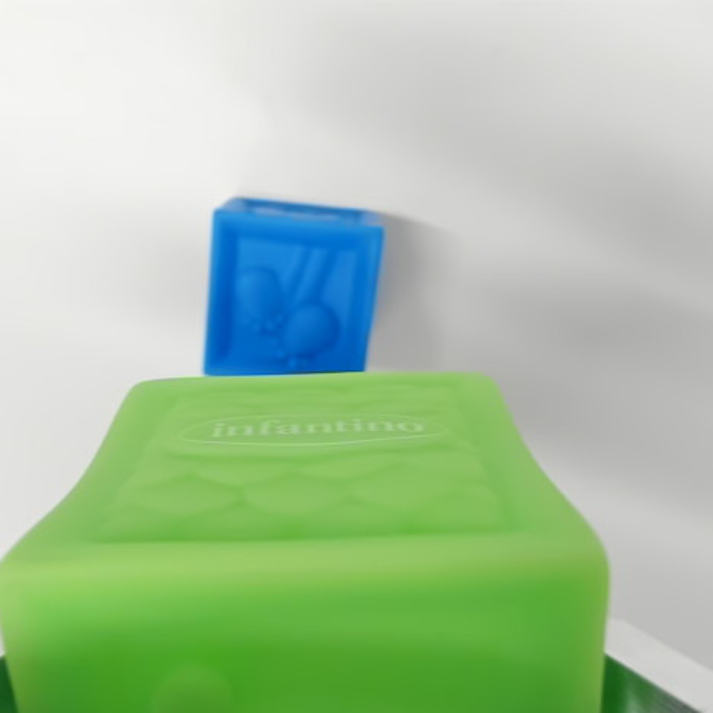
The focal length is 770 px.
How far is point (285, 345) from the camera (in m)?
0.25
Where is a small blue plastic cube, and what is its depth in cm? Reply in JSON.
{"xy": [295, 266], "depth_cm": 24.4}
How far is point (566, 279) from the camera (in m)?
0.29
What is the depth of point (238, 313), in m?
0.25
